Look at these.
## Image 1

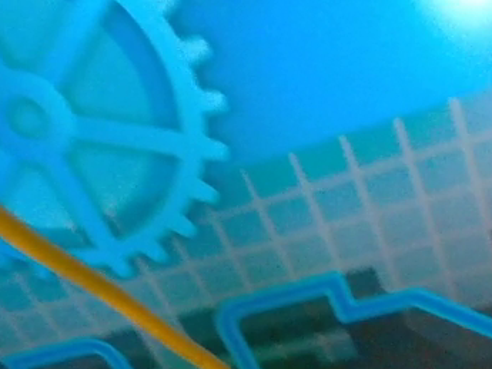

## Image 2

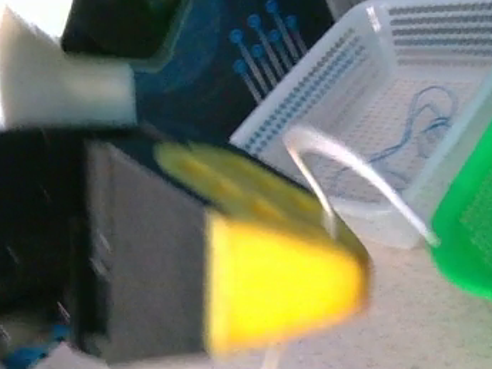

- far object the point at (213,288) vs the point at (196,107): The point at (196,107).
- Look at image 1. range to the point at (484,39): 33.2 centimetres.
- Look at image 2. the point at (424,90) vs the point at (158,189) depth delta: 58.4 centimetres.
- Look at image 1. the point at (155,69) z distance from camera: 37.6 centimetres.
